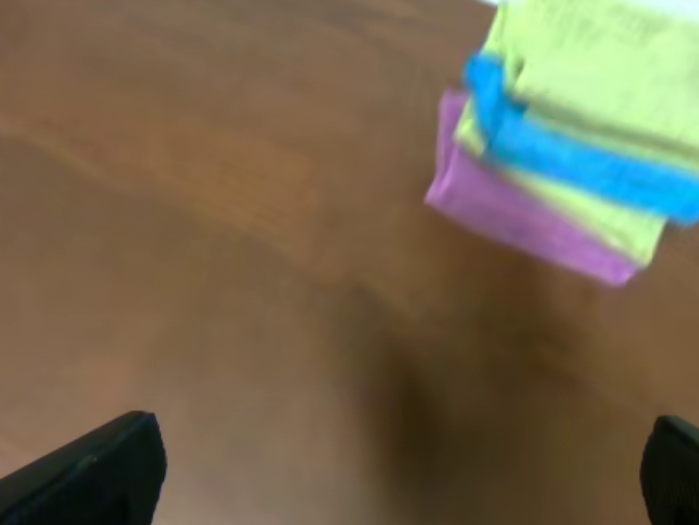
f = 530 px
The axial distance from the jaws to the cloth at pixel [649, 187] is 239 millimeters.
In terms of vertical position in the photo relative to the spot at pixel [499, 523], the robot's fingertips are further up.
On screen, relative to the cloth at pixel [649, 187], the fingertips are lower.
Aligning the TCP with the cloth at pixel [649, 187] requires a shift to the right.
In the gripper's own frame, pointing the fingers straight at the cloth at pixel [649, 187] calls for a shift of 156 millimeters to the right and 32 millimeters down.
